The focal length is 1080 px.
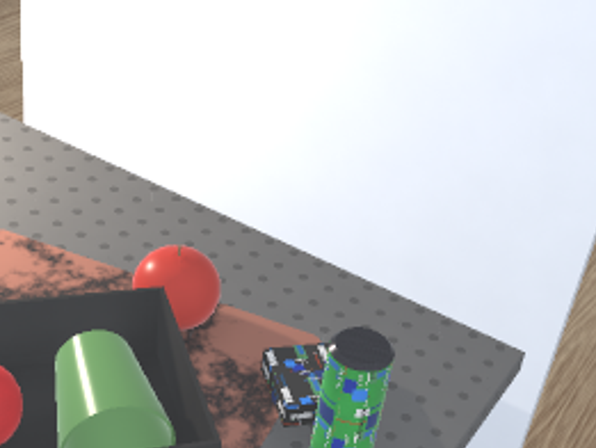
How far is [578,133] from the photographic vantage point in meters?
1.07

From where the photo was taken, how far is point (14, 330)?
3.116 feet

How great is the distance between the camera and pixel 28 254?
1.12 meters

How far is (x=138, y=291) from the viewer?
96.7cm

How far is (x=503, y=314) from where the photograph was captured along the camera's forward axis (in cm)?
121.3

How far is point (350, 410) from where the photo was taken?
85.4 centimetres

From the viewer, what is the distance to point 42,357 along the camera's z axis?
976 millimetres
